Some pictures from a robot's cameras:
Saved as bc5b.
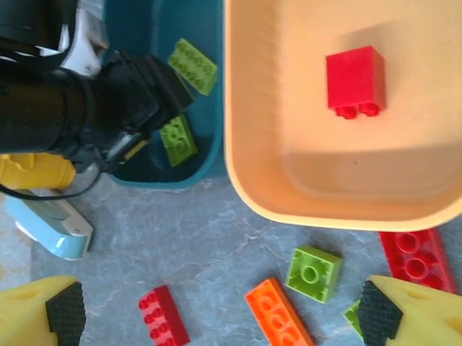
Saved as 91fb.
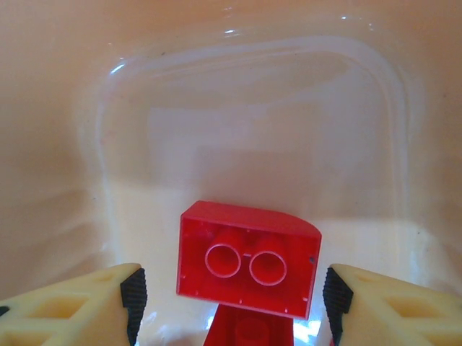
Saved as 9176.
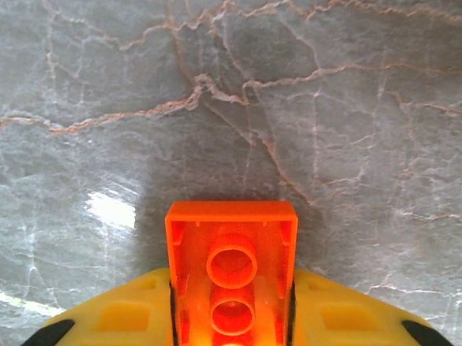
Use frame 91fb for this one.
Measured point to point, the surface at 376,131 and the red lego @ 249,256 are six centimetres apart.
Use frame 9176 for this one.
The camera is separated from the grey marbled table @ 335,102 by eight centimetres.
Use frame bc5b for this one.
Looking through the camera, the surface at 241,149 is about twenty-seven centimetres away.
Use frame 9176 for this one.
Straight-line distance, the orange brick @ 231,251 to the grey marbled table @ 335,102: five centimetres.
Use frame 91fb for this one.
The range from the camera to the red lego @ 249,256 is ten centimetres.
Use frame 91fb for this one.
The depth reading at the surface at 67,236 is twelve centimetres.
